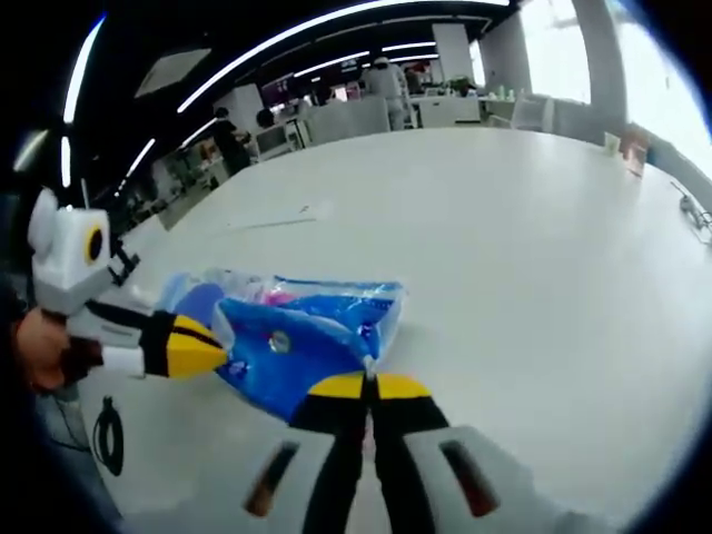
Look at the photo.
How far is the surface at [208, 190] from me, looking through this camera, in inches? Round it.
158in.
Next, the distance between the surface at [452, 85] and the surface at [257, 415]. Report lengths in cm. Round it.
353cm.
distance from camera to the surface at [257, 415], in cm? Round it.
14cm.
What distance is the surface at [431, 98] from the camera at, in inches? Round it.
82in.
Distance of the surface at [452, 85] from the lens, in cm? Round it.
222cm.
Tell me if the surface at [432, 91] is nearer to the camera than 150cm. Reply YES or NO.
NO.
